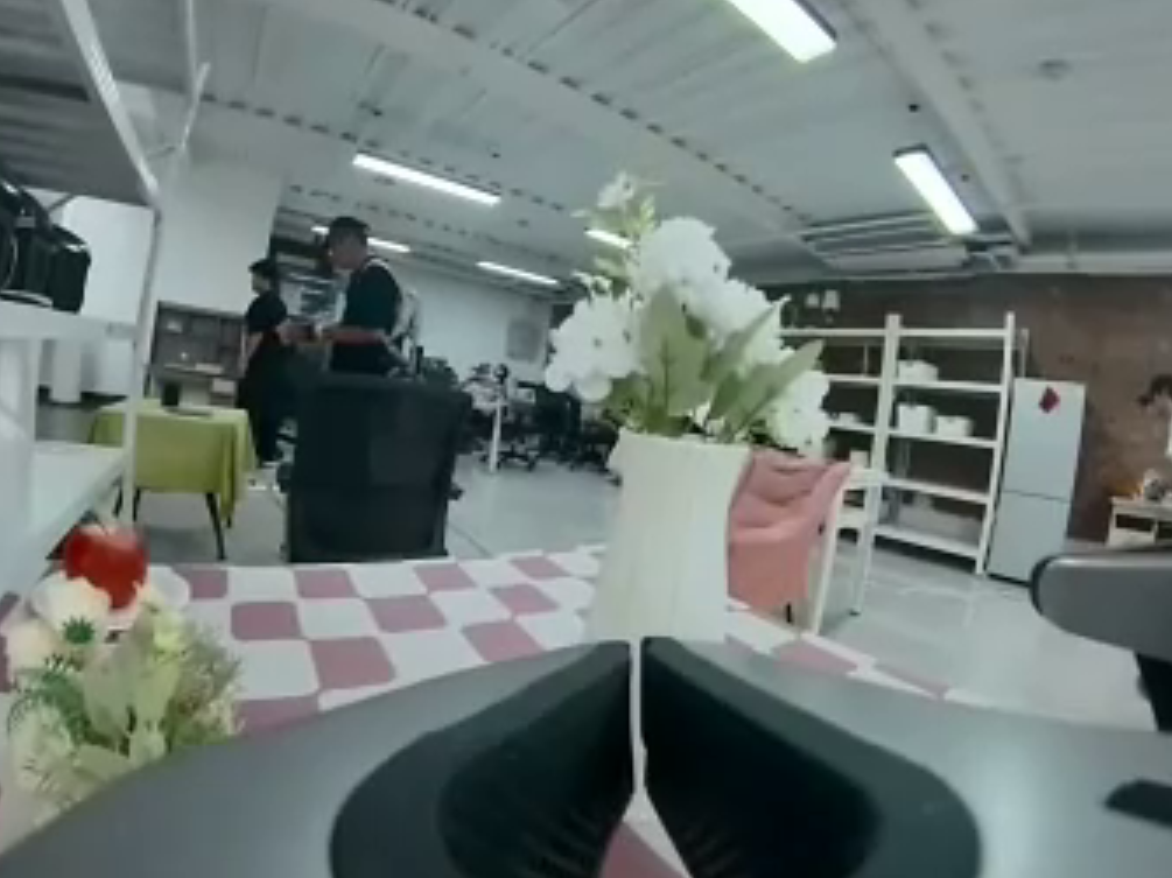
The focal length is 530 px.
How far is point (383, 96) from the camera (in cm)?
326.6
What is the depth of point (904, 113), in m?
2.78
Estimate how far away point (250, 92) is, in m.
3.13
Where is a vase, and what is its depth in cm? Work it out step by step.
Location: (659, 585)
Opposite edges: (613, 535), (724, 548)
Size in the image = sqrt((724 - 613)^2 + (548 - 535)^2) = 112 px
Real size ≈ 6.5 cm
Distance = focal length * real size / size in the image = 530 * 6.5 / 112 = 30.8 cm
